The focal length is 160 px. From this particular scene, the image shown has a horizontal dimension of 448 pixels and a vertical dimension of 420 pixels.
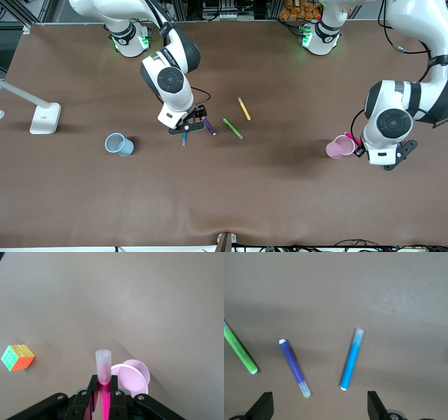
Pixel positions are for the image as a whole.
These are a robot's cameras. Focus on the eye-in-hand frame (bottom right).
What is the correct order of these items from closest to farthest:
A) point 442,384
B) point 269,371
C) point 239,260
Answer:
point 239,260
point 269,371
point 442,384

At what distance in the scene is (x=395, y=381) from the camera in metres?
0.348

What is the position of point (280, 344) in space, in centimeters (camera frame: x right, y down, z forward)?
(-10.9, 1.6, 30.8)

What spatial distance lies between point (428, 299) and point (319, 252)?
22.8cm

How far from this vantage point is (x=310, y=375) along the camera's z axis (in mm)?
336

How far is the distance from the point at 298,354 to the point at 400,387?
23.1cm

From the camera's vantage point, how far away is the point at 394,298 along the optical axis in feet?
1.034

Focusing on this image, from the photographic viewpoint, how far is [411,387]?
35.3 centimetres

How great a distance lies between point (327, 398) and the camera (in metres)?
0.348

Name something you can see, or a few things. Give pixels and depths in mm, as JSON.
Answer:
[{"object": "blue marker", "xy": [350, 360], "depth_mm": 324}, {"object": "purple marker", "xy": [293, 366], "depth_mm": 317}]

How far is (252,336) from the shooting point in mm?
315

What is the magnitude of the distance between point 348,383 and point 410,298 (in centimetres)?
21.2

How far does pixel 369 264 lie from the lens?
11.84 inches

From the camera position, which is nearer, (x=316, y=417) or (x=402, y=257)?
(x=402, y=257)

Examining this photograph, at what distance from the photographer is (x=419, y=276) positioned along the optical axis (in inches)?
12.17

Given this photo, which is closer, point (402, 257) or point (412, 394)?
point (402, 257)

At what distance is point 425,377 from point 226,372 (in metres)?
0.422

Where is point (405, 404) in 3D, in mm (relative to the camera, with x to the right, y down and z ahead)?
(154, 154, 360)
